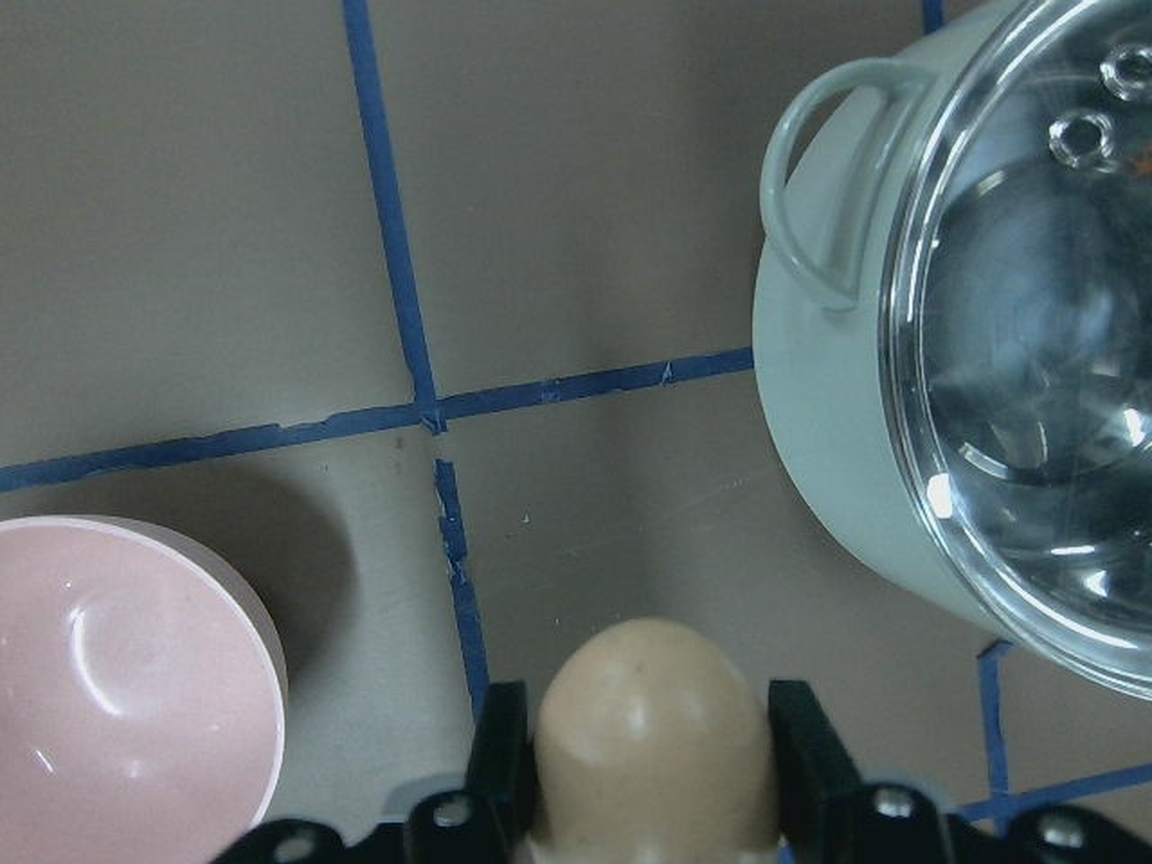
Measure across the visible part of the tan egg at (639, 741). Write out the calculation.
Real size ≈ 3.9 cm
Opposite edges: (535, 741), (769, 741)
Apparent size = 769 − 535 = 234 px
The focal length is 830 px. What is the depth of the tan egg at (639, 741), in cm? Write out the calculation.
Distance = focal length × real size / apparent size = 830 × 3.9 / 234 = 13.8 cm
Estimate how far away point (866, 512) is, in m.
0.296
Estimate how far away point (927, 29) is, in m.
0.359
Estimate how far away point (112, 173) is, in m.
0.331
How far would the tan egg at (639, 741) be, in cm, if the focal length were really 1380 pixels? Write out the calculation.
Distance = focal length × real size / apparent size = 1380 × 3.9 / 234 = 23.0 cm
